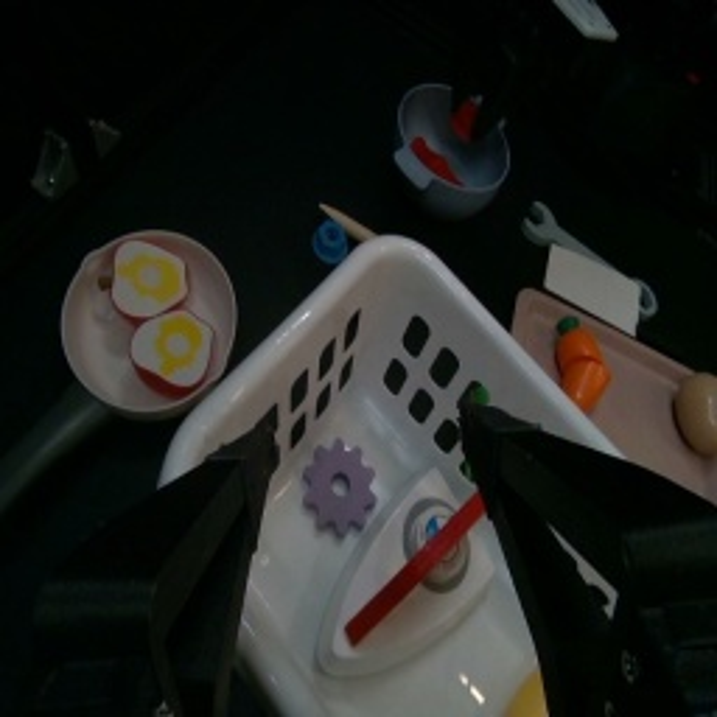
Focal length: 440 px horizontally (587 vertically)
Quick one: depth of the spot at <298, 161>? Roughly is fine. about 44 cm
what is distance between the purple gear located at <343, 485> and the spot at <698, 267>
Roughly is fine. about 46 cm
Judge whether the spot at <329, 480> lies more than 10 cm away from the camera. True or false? true
